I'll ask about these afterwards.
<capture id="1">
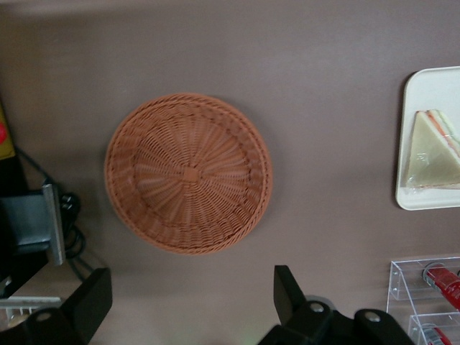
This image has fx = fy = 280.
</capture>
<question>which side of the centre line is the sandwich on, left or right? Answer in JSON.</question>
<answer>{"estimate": "right"}</answer>
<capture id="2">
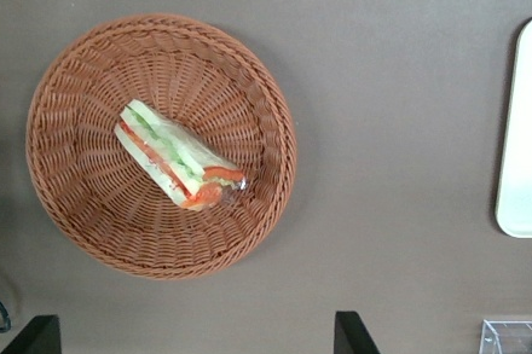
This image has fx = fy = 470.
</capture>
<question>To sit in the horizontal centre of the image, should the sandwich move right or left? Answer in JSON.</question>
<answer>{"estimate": "right"}</answer>
